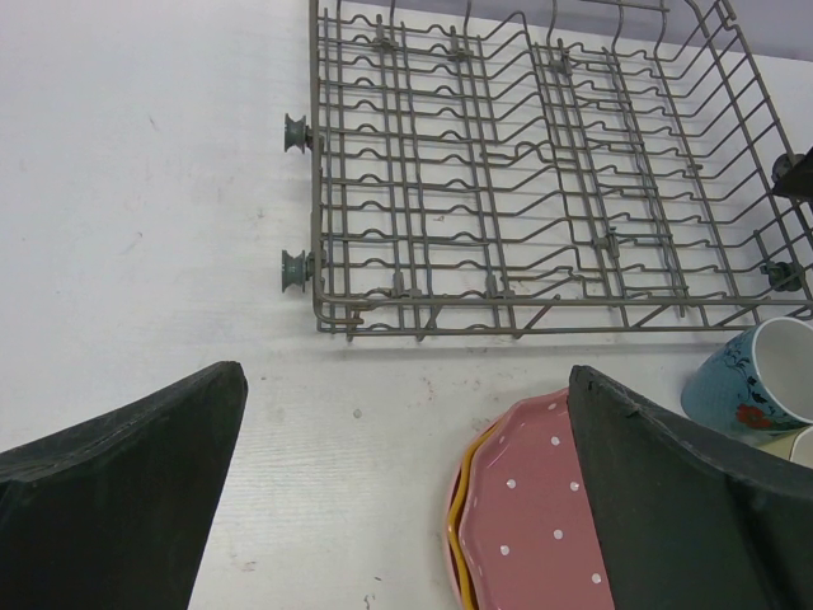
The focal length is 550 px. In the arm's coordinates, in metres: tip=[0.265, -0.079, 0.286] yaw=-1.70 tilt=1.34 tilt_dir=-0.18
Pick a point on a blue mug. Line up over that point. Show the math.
Blue mug: pixel (792, 371)
Going straight down, the gripper lands at: (329, 499)
Gap right in the picture ≈ 0.347 m
Gap up in the picture ≈ 0.100 m
Picture right, in the arm's axes = (cos(yaw), sin(yaw)) = (cos(-1.70), sin(-1.70)) = (-0.129, -0.992)
Picture up, in the arm's axes = (-sin(yaw), cos(yaw)) = (0.992, -0.129)
Move = gap right · picture right + gap up · picture up = 0.347 · (-0.129, -0.992) + 0.100 · (0.992, -0.129) = (0.054, -0.357) m
Target = tip + move = (0.265, -0.079) + (0.054, -0.357) = (0.319, -0.436) m
Distance to move = √(0.054² + (-0.357)²) = 0.361 m
Lined up before the move (within 0.02 m)? 0.361 ≥ 0.02, so no
